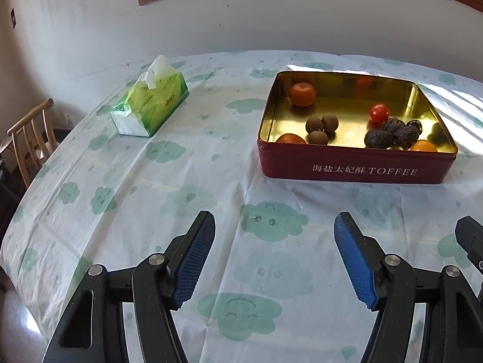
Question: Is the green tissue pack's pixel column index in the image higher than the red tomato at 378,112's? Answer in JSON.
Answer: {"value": "no"}

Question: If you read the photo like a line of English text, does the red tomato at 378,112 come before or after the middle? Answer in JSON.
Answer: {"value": "after"}

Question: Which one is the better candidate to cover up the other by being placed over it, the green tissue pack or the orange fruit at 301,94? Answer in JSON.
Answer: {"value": "the green tissue pack"}

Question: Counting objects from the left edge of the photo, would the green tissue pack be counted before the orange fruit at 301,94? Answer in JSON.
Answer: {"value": "yes"}

